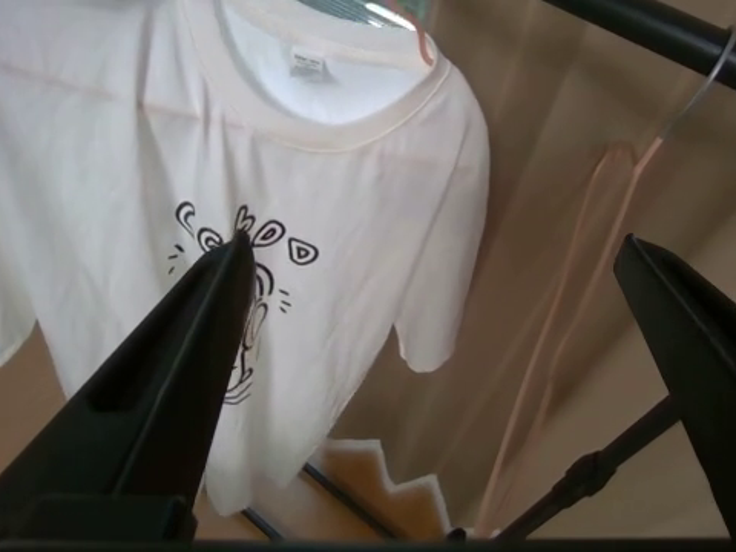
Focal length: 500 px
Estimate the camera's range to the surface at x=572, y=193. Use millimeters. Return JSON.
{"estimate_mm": 609}
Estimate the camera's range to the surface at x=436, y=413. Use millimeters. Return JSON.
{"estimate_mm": 1084}
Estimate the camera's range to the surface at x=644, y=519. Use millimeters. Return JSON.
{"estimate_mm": 831}
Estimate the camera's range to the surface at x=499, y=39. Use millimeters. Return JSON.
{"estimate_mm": 572}
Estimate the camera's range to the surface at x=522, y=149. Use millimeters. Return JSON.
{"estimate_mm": 622}
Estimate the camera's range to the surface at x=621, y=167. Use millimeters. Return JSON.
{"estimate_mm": 554}
